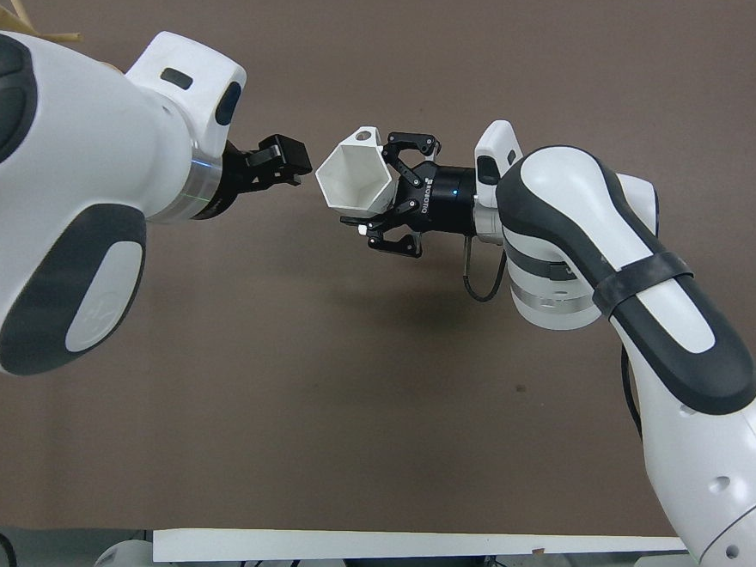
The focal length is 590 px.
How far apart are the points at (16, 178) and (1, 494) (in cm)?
77.2
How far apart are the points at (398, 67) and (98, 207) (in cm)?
64.4
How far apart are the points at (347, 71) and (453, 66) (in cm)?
15.9
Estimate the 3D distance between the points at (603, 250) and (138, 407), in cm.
69.1
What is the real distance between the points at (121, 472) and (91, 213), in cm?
65.1
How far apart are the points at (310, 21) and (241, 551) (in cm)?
77.4
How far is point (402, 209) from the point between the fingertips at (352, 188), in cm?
8.3
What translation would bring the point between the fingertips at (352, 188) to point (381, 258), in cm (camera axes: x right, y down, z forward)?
2.7, 8.5, 13.3
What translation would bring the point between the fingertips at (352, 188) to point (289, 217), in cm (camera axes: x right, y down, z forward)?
-10.7, 2.7, 13.5
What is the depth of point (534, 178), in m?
0.470
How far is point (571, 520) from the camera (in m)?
0.818
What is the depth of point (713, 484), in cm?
36.2
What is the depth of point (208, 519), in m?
0.816
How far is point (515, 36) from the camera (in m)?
0.883
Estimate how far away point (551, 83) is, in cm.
87.7
